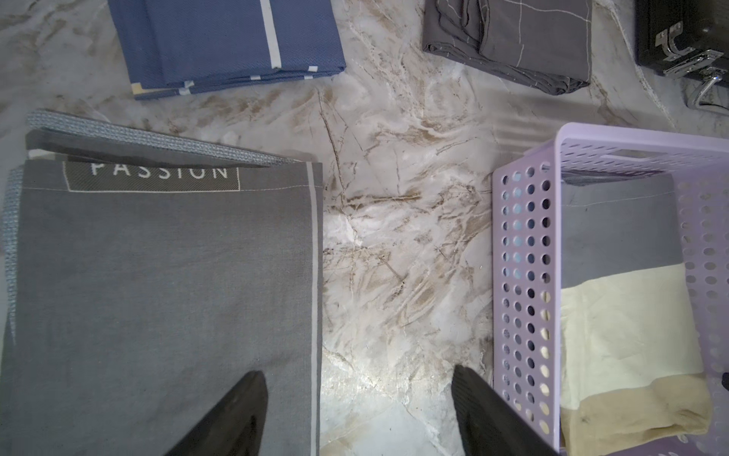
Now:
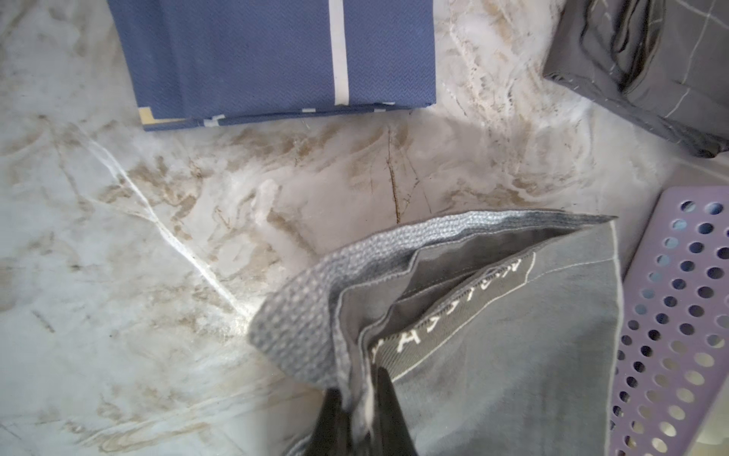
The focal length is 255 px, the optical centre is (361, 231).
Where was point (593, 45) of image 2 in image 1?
[449, 25]
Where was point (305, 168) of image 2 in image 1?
[258, 122]
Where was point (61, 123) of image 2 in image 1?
[73, 100]
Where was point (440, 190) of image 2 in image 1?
[365, 132]
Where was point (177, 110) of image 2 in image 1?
[159, 81]
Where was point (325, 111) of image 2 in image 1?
[268, 79]
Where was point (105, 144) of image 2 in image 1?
[104, 112]
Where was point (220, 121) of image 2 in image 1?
[191, 89]
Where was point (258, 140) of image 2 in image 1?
[220, 103]
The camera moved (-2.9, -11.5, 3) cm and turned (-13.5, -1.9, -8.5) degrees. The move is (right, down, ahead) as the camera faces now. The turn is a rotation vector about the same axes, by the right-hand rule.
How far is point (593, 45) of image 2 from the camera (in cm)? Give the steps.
Same point in image 1: (449, 25)
Lens distortion: small, but non-square pixels can throw off triangulation
Depth: about 17.5 cm
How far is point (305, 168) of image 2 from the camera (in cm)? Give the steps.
Same point in image 1: (258, 122)
Lens distortion: small
Without the rotation = (258, 122) rotated by (13.5, 1.9, 8.5) degrees = (277, 27)
Parallax in y = 27 - 168 = -141 px
Pixels from centre = 27 - 231 = -204 px
Depth = (focal length * move down - pixels from centre * move ahead) / parallax = (255 * (-11.5) - (-204) * 3) / (-141) = (-2932.5 - (-612)) / (-141) = -2320.5 / (-141) = 16.5 cm
